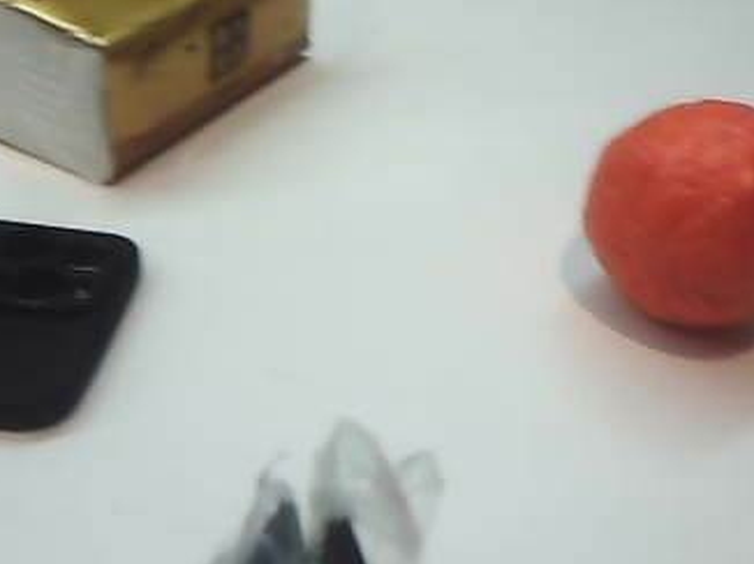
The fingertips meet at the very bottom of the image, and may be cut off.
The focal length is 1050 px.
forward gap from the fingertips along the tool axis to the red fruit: 0.195 m.
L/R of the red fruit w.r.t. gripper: Right.
